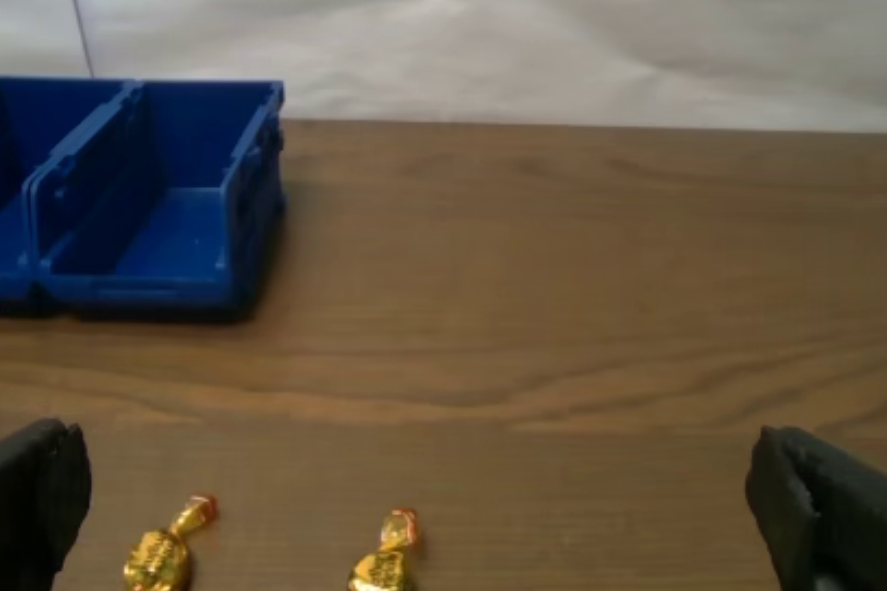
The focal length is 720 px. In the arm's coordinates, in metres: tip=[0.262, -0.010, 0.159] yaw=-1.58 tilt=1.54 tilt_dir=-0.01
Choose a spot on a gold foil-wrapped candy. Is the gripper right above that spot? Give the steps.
Gold foil-wrapped candy: at (160, 559)
Spot straight below the gripper: below the picture
Offset right in the picture ≈ -0.095 m
Offset up in the picture ≈ 0.085 m
Picture right, in the arm's axes = (cos(yaw), sin(yaw)) = (cos(-1.58), sin(-1.58)) = (-0.009, -1.000)
Picture up, in the arm's axes = (-sin(yaw), cos(yaw)) = (1.000, -0.009)
Move = offset right × picture right + offset up × picture up = -0.095 × (-0.009, -1.000) + 0.085 × (1.000, -0.009) = (0.086, 0.094) m
Goal = tip + move = (0.262, -0.010) + (0.086, 0.094) = (0.348, 0.084) m
Distance to move = √(0.086² + 0.094²) = 0.127 m
Lined up (within 0.02 m)? 0.127 ≥ 0.02, so no
